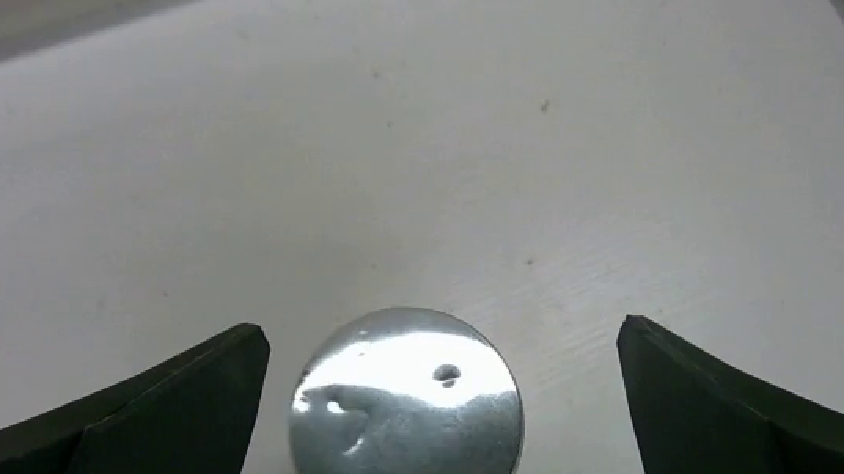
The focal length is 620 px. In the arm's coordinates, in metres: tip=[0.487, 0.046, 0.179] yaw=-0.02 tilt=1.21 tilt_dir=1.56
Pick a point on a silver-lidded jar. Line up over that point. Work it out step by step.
Silver-lidded jar: at (407, 421)
Going straight down, the gripper lands at: (442, 339)
Error right in the image ≈ -0.009 m
Error up in the image ≈ -0.020 m
Image right, in the arm's axes = (cos(yaw), sin(yaw)) = (cos(-0.02), sin(-0.02)) = (1.000, -0.020)
Image up, in the arm's axes = (-sin(yaw), cos(yaw)) = (0.020, 1.000)
Move = error right × image right + error up × image up = -0.009 × (1.000, -0.020) + (-0.020) × (0.020, 1.000) = (-0.009, -0.020) m
Goal = tip + move = (0.487, 0.046) + (-0.009, -0.020) = (0.478, 0.026) m
Distance to move = √((-0.009)² + (-0.020)²) = 0.022 m
Already lined up (within 0.02 m)? 0.022 ≥ 0.02, so no
